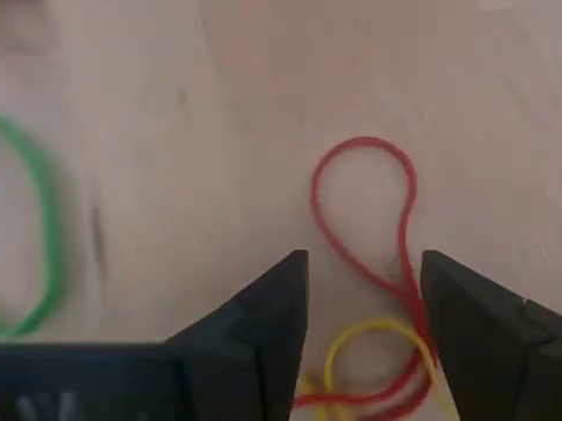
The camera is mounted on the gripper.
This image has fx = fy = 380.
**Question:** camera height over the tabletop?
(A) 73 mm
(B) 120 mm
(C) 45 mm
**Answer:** (B) 120 mm

